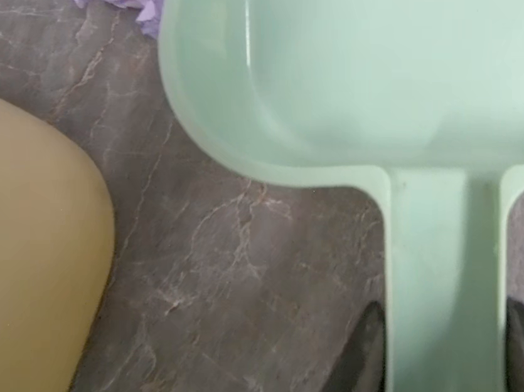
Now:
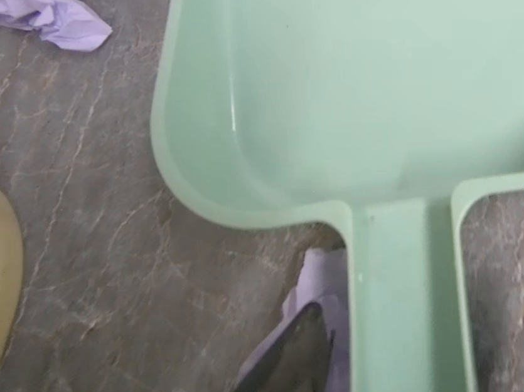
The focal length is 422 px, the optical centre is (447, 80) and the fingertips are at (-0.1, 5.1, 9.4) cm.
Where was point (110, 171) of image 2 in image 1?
[196, 165]
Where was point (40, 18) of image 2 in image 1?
[134, 1]
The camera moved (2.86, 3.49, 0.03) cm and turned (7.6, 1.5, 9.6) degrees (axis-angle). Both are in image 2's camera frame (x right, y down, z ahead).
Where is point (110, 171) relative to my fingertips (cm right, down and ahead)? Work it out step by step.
Same point in image 1: (196, 165)
Lens distortion: small
Corrected for the turn = (196, 165) rotated by (-7.6, -1.5, -9.6) degrees = (193, 272)
Disparity in y = 272 - 171 = 101 px
Pixels from centre = 272 - 80 = 192 px
Depth = (focal length * move down - pixels from centre * move ahead) / disparity = (422 * 3.49 - 192 * 0.03) / 101 = (1472.78 - 5.76) / 101 = 1467.02 / 101 = 14.5 cm
Right of the camera ~ -11.6 cm
Down from the camera ~ 2.9 cm
From the fingertips = (right, down, depth) - fingertips = (-11.6, 2.9, 14.5) - (-0.1, 5.1, 9.4) = (-11.5, -2.2, 5.1) cm
Between the fingers? no
